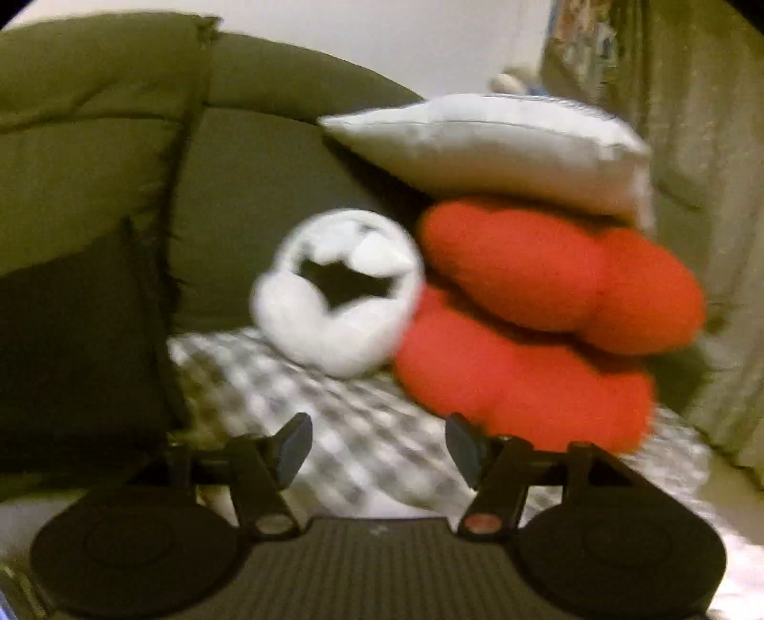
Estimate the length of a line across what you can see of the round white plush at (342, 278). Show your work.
Actual span ≈ 16.8 cm
Edge pixels: (301, 364), (375, 213)
Span in the image = √((375 - 301)² + (364 - 213)²) = 168 px
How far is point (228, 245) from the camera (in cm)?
36.6
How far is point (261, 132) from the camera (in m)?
0.367
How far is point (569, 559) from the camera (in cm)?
4.6
